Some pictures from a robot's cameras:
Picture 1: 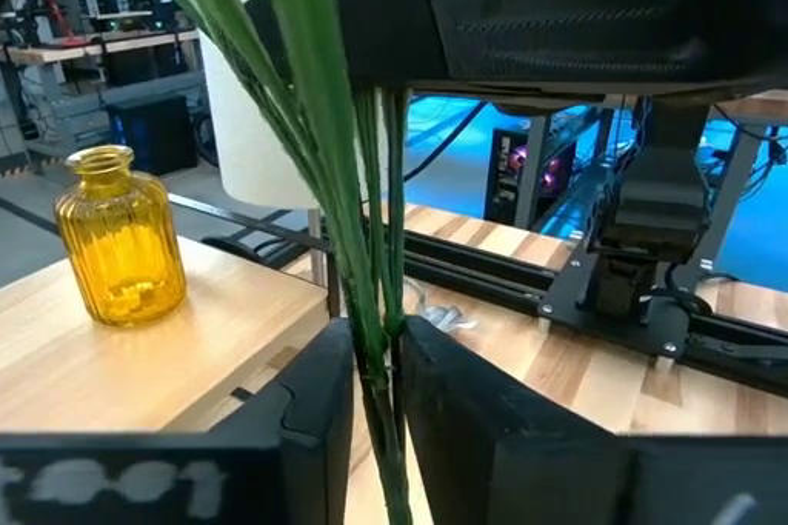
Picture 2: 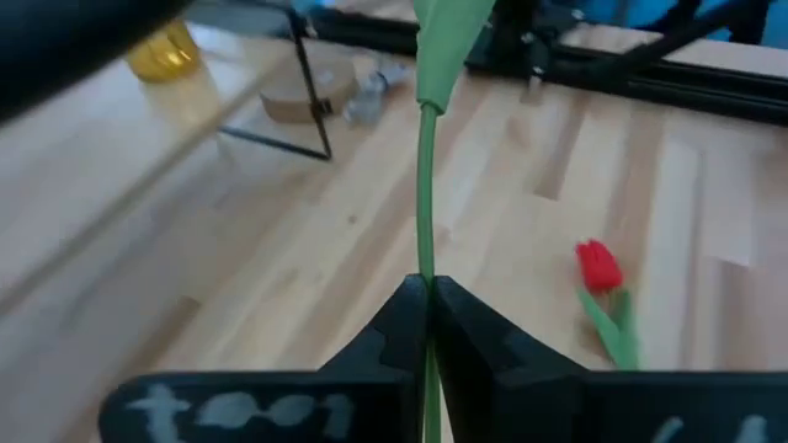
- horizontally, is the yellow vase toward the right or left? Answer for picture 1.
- Left
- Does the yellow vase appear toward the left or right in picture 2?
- Left
